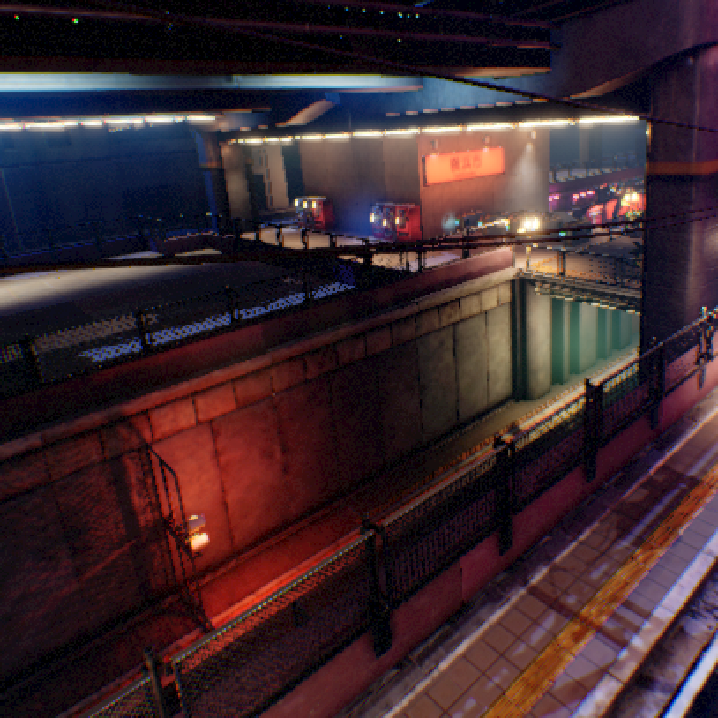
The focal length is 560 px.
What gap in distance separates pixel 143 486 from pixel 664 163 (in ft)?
54.3

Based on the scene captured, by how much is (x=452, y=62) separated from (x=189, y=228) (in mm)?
37321

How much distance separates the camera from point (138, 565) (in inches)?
675

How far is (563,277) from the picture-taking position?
2198cm

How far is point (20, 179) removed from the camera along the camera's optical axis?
137 feet

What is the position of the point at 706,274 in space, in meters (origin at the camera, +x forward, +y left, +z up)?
(14.91, -9.90, 2.42)

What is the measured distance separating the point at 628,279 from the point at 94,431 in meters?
18.6

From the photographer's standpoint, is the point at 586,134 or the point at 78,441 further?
the point at 586,134

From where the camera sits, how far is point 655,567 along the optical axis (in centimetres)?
842

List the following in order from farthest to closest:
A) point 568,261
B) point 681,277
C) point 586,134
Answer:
point 586,134 → point 568,261 → point 681,277

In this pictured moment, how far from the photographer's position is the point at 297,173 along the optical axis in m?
59.9

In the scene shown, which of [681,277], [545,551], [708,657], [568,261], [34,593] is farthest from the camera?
[568,261]

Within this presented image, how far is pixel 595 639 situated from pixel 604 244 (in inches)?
914

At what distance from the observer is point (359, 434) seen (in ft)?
68.4

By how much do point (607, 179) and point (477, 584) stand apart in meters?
49.9

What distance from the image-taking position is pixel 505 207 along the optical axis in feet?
114

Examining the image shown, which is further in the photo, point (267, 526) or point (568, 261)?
point (568, 261)

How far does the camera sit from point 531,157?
35119 mm

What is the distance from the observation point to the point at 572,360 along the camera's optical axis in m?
27.8

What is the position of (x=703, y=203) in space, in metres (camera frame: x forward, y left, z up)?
(13.82, -9.24, 4.16)

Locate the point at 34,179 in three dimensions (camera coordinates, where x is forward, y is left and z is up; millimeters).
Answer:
(42775, 23623, 13573)

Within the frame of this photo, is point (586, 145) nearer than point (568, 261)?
No

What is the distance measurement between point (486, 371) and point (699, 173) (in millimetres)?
12708
